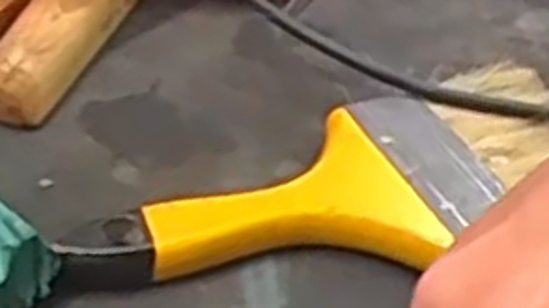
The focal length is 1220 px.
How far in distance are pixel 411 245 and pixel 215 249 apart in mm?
73

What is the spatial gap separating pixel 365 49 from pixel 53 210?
0.614ft

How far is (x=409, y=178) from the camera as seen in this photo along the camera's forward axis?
0.47 metres

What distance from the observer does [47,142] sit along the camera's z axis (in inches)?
19.15

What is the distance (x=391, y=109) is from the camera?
19.67 inches

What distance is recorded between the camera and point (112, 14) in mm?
538

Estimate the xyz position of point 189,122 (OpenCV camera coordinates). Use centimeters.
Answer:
(-3.6, -1.3, 51.3)

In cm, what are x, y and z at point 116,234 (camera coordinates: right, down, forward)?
(-5.6, 2.8, 43.0)

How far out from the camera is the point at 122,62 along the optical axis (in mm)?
535

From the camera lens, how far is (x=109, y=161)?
1.577 ft

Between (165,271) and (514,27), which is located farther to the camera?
(514,27)

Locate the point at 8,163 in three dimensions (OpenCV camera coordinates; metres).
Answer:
(-0.104, 0.004, 0.472)

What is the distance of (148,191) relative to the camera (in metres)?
0.48

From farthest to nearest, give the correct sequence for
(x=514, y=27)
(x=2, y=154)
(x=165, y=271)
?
(x=514, y=27), (x=2, y=154), (x=165, y=271)

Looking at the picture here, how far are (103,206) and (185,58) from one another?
105 millimetres

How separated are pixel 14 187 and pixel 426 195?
0.16 metres

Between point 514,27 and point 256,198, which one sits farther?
point 514,27

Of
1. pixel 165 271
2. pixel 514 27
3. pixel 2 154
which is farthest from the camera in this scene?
pixel 514 27

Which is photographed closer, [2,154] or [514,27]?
[2,154]

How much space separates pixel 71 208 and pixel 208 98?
0.09 metres

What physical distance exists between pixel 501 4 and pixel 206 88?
17.6cm

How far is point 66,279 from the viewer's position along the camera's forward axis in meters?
0.41

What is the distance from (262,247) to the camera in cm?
44.3
